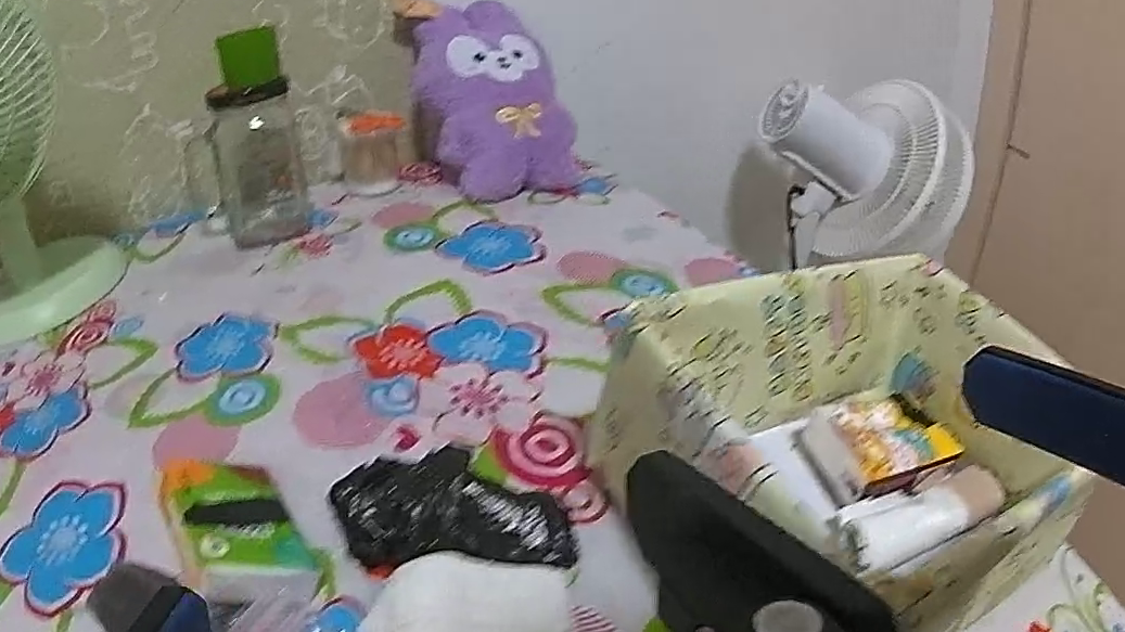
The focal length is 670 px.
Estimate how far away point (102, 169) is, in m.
0.580
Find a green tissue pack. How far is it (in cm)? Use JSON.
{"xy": [231, 518], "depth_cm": 26.3}
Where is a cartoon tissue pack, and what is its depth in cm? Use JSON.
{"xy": [882, 442], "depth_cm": 27.3}
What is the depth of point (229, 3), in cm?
53.3
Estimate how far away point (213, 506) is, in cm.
26.5
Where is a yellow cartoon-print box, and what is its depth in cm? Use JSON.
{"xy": [784, 323], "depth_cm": 27.9}
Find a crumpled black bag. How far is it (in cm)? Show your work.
Position in the image: (459, 518)
Endpoints: (331, 511), (562, 506)
Span in pixels = √((562 - 331)² + (511 - 506)²) = 231 px
Real span ≈ 9.9 cm
Distance = focal length × real span / span in pixels = 670 × 9.9 / 231 = 28.7 cm
